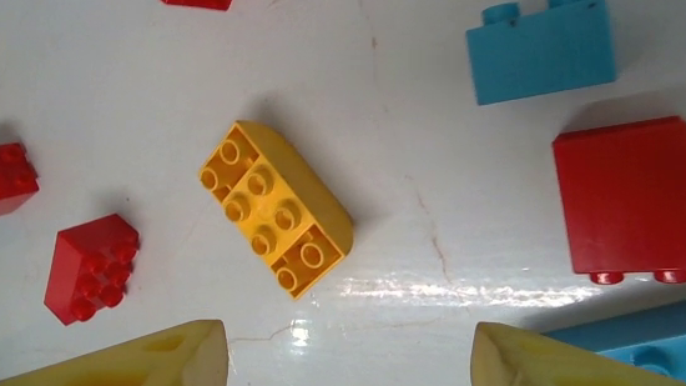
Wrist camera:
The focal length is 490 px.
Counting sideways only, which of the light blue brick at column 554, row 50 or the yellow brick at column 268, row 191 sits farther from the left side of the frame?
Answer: the light blue brick
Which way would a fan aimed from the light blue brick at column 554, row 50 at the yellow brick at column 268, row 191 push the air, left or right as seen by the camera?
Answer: left
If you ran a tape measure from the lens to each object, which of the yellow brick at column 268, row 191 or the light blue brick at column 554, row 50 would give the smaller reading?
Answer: the light blue brick
